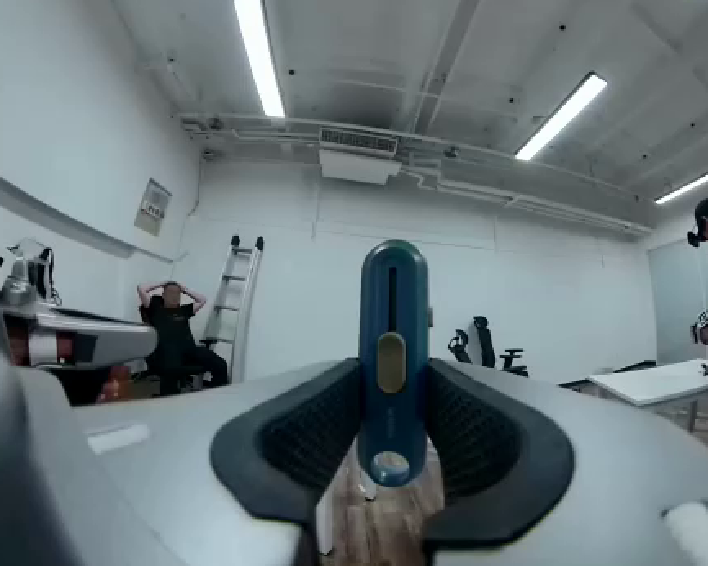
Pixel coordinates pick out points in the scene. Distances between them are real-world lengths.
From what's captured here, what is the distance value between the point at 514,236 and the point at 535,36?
5294 mm

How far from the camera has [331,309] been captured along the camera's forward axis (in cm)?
619.0

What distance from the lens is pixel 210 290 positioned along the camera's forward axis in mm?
6223

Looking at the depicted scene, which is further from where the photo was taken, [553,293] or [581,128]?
[553,293]

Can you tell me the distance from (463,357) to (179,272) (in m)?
7.048

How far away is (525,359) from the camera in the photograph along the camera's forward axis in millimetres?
6019

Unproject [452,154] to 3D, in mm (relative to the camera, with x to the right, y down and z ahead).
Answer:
(1982, -2618, 4444)

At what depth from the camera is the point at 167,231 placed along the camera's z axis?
579.9 centimetres

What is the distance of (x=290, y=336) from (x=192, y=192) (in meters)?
4.858

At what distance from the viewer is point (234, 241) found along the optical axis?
6182mm

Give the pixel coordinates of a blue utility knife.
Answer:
(393, 355)

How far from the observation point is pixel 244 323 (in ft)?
19.739

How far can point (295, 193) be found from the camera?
658.2 centimetres

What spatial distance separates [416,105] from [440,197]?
2.836 meters

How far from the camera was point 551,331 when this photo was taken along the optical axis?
20.001 ft

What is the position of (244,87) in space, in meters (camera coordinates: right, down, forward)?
(-2.564, -4.156, 4.377)

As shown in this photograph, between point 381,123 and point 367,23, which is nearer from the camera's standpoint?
point 367,23

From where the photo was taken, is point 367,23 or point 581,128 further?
point 581,128
